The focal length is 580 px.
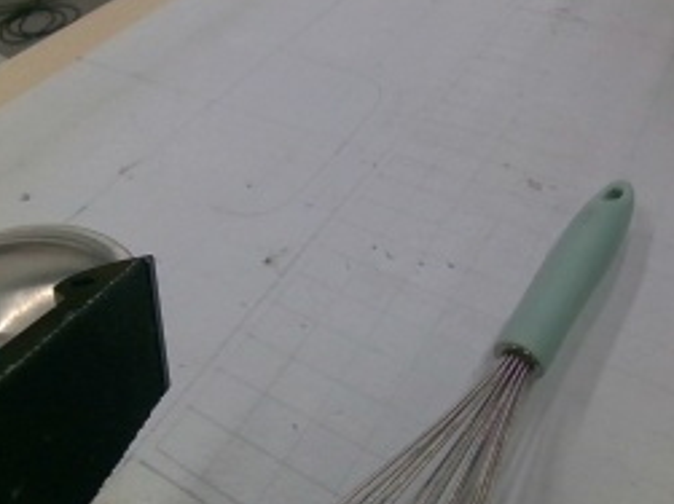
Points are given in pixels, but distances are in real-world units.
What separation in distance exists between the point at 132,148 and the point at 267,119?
8.2 centimetres

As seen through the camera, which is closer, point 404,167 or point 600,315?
point 600,315

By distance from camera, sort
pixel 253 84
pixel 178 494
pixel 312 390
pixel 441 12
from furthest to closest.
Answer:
pixel 441 12 → pixel 253 84 → pixel 312 390 → pixel 178 494

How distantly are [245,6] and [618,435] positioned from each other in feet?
1.36

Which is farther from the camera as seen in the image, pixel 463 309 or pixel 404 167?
pixel 404 167

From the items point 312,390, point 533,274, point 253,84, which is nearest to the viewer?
point 312,390

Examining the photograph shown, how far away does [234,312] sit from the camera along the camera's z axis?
0.894 feet

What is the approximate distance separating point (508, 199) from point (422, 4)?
0.23 metres

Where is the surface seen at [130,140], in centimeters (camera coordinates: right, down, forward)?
(-12.6, -6.8, 36.8)

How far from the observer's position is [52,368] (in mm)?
68

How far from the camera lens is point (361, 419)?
9.08 inches

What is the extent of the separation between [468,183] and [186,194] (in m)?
0.15

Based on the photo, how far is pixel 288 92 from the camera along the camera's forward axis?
38.7 centimetres

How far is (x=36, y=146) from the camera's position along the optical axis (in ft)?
1.23

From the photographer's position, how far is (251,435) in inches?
9.11

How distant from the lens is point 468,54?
1.305 feet

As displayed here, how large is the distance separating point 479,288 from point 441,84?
0.17 meters

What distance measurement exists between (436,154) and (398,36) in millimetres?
136

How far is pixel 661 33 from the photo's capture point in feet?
1.30

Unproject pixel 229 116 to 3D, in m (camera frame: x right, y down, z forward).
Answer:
(-0.067, -0.086, 0.375)

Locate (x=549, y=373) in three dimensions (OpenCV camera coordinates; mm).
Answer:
(87, 50, 234)

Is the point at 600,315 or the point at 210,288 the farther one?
the point at 210,288

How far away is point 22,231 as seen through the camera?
12.46 inches
